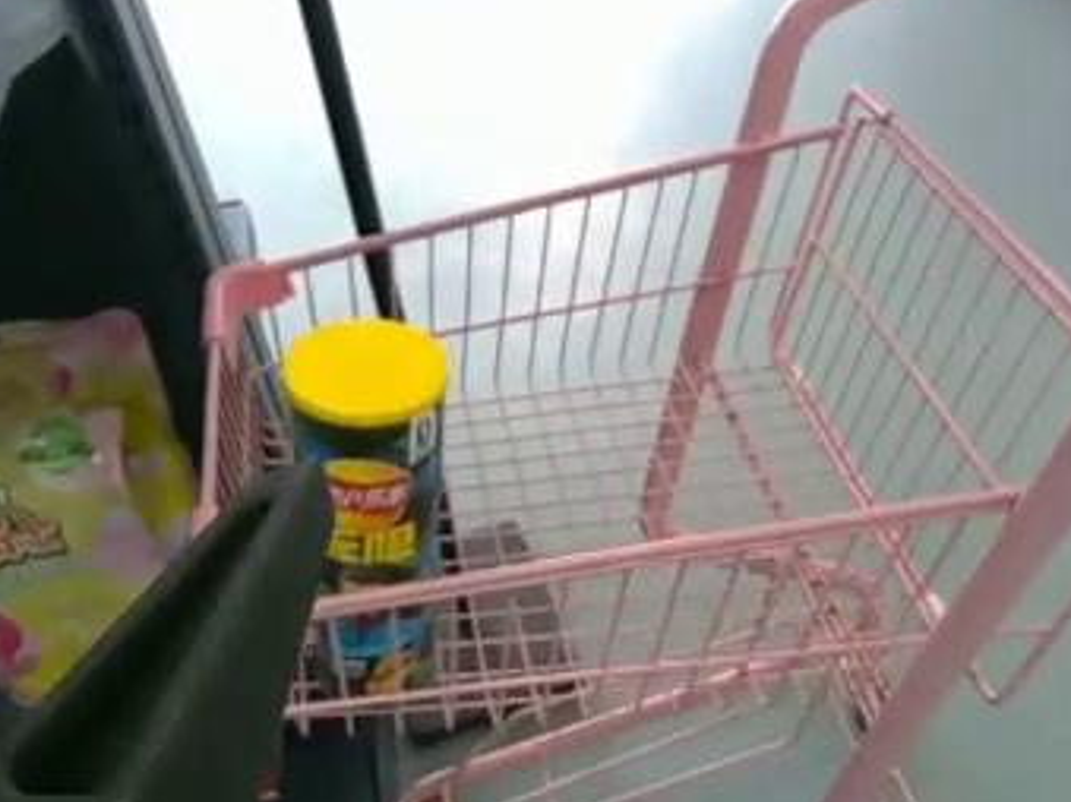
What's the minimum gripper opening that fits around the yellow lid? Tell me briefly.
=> Close to 6.7 cm.
